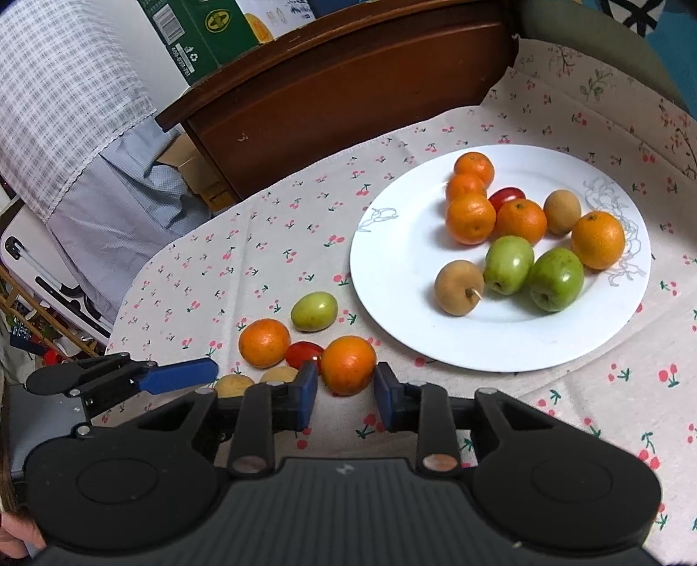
The orange at 596,234 would fall on which page of a book spread, left or right, if the image is printed mirrored? Answer in JSON. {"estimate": "left"}
If the small red tomato at 509,193 were packed so it is in the same image column as the green fruit at 313,313, would that mean pushing it left? Answer in JSON. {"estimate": "yes"}
Imagine arms parked at each side of the frame. Which arm, right or left, would need to stretch more to reach the small red tomato at 509,193? Answer in JSON. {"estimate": "left"}
Adding atmospheric haze in post, where far objects fade toward gray, which of the orange at 596,234 or the green fruit at 313,313 would fade more toward gray? Answer in JSON. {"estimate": "the green fruit"}
